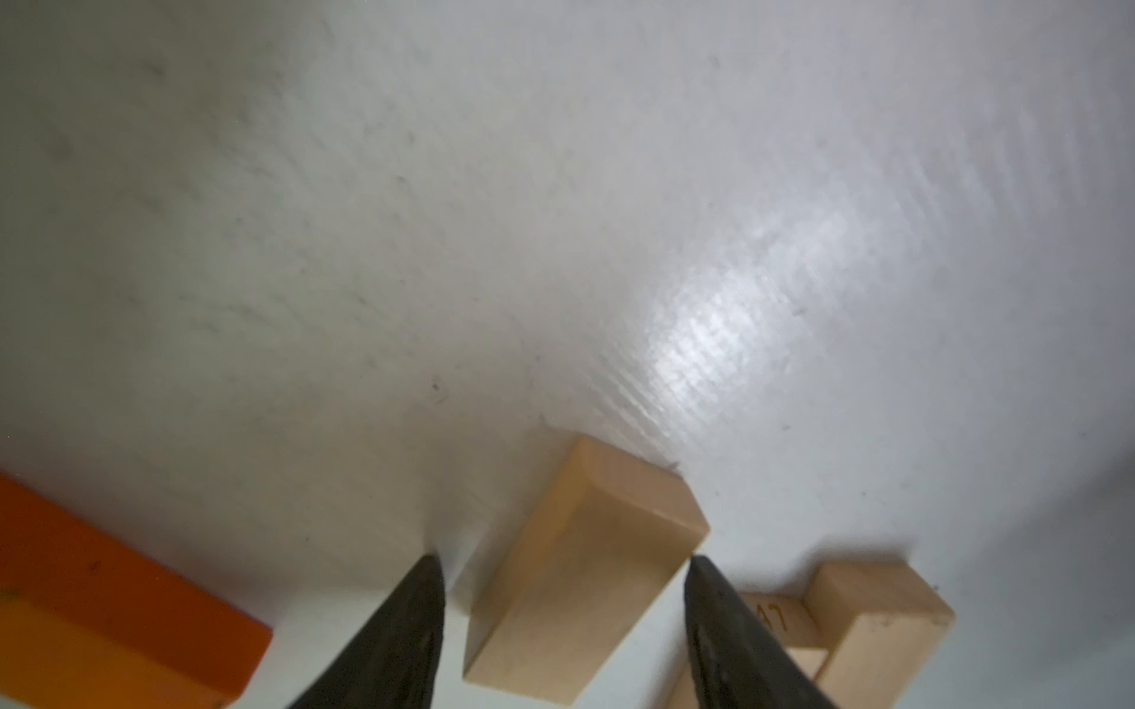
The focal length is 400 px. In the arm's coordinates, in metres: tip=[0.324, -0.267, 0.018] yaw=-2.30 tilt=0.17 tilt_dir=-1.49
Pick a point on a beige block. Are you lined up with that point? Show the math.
Beige block: pixel (881, 614)
Where the gripper would land: (564, 576)
Gap right in the image ≈ 0.075 m
Gap up in the image ≈ -0.008 m
Image right, in the arm's axes = (cos(yaw), sin(yaw)) = (cos(-2.30), sin(-2.30)) = (-0.666, -0.746)
Image up, in the arm's axes = (-sin(yaw), cos(yaw)) = (0.746, -0.666)
Move = gap right × image right + gap up × image up = 0.075 × (-0.666, -0.746) + (-0.008) × (0.746, -0.666) = (-0.056, -0.051) m
New position = tip + move = (0.324, -0.267) + (-0.056, -0.051) = (0.268, -0.318) m
Length of the move = √((-0.056)² + (-0.051)²) = 0.076 m
Lined up (within 0.02 m)? 0.076 ≥ 0.02, so no
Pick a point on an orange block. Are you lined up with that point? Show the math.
Orange block: pixel (116, 636)
Where the gripper would land: (564, 576)
Gap right in the image ≈ -0.089 m
Gap up in the image ≈ 0.006 m (measured parallel to the ground, though from here the point appears below the landing spot)
Image right, in the arm's axes = (cos(yaw), sin(yaw)) = (cos(-2.30), sin(-2.30)) = (-0.666, -0.746)
Image up, in the arm's axes = (-sin(yaw), cos(yaw)) = (0.746, -0.666)
Move = gap right × image right + gap up × image up = -0.089 × (-0.666, -0.746) + 0.006 × (0.746, -0.666) = (0.064, 0.062) m
New position = tip + move = (0.324, -0.267) + (0.064, 0.062) = (0.388, -0.205) m
Length of the move = √(0.064² + 0.062²) = 0.089 m
Lined up (within 0.02 m)? 0.089 ≥ 0.02, so no
